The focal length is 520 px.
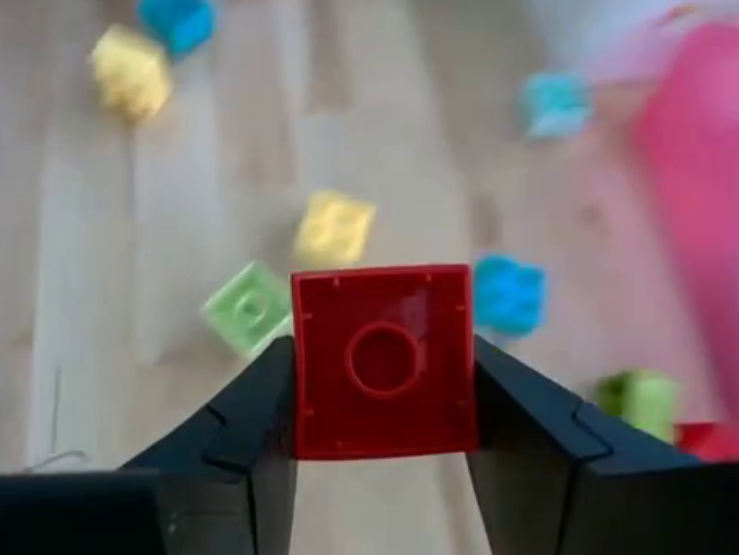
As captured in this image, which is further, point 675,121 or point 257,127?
point 675,121

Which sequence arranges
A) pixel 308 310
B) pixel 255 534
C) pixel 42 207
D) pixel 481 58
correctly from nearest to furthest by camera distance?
pixel 255 534
pixel 308 310
pixel 42 207
pixel 481 58

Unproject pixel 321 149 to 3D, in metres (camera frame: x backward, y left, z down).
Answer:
(-0.300, 0.028, -0.074)

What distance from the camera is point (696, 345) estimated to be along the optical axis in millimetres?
293

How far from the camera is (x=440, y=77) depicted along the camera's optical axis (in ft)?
1.11

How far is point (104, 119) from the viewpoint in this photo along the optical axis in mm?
283

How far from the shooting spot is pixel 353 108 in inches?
12.47

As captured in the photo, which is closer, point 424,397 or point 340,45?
point 424,397

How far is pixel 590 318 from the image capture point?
288 millimetres

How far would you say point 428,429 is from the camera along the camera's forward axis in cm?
8.9

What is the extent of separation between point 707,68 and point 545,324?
7.69 inches

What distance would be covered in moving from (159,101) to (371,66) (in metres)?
0.13

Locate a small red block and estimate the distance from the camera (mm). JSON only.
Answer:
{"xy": [382, 361], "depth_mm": 90}

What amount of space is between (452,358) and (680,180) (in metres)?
0.32

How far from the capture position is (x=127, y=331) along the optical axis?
24.0cm

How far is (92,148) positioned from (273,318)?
0.14m

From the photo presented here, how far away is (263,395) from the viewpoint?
0.08 metres

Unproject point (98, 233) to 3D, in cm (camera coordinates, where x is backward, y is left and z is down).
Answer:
(-25.6, 13.7, -2.2)
